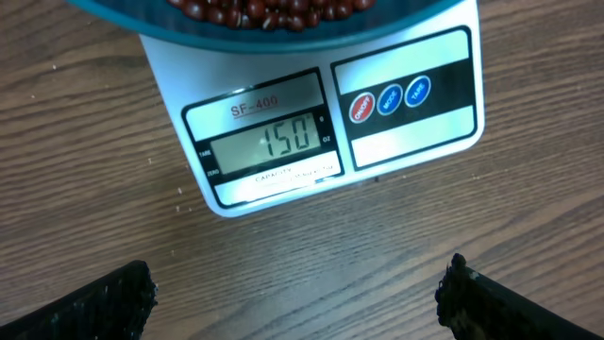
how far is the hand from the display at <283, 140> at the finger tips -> 7.7 cm.
